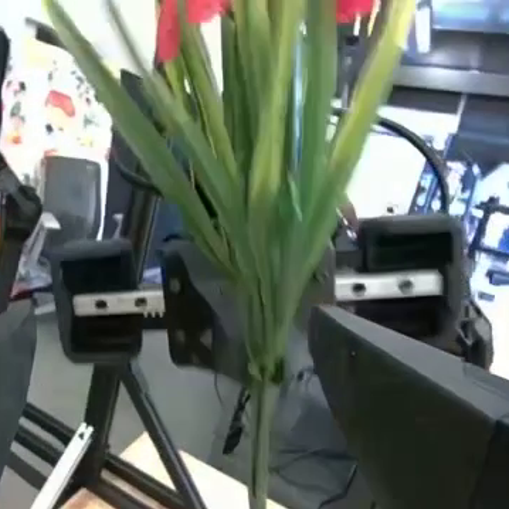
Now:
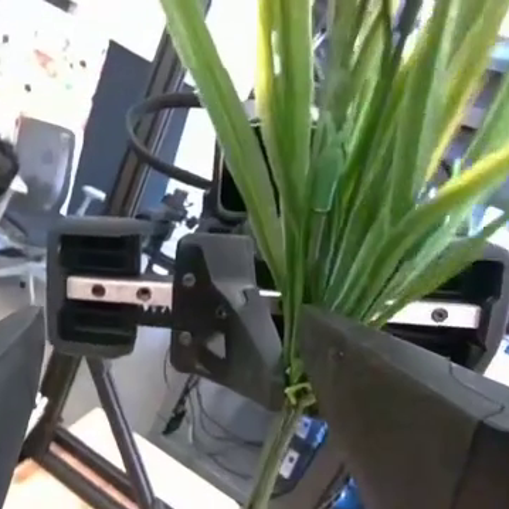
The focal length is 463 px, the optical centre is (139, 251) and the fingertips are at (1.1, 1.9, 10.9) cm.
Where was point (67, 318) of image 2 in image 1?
[77, 333]
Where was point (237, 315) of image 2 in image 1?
[213, 308]
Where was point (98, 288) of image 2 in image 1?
[101, 303]
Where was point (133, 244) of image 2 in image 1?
[127, 261]
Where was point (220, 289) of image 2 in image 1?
[199, 290]
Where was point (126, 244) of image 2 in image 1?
[122, 262]
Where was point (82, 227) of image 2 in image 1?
[79, 252]
